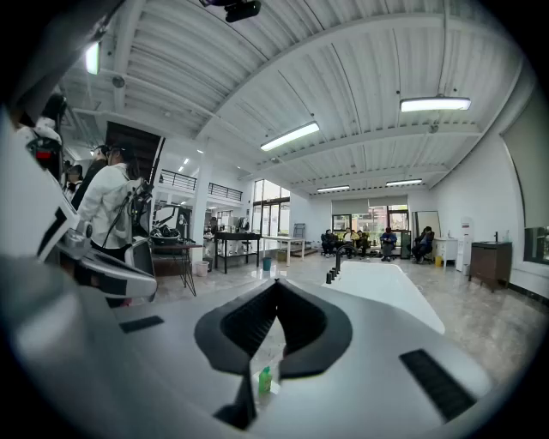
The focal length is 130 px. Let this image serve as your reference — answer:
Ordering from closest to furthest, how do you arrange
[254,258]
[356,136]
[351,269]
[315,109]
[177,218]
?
[351,269], [315,109], [356,136], [177,218], [254,258]

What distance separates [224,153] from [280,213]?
373.0 centimetres

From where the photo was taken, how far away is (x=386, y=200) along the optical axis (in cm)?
444.5

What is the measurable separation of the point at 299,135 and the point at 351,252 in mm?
4694

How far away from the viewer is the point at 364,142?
2.057 metres

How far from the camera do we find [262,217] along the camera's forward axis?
6.390 m

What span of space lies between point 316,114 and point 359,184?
3.855 metres

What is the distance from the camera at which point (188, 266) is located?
222.2 cm

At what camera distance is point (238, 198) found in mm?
6958

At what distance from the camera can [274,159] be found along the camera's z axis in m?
2.943

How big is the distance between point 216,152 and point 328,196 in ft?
15.795

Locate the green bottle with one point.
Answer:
[266,379]

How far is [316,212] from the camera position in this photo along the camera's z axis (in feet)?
19.117

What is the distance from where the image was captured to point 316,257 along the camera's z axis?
4.808 meters

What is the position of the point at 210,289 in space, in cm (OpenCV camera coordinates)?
(-102.4, 115.8, 177.5)

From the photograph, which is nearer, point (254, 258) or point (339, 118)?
point (339, 118)

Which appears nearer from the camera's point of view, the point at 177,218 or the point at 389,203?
the point at 177,218

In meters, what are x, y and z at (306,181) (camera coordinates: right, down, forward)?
(1.236, -1.384, 4.934)
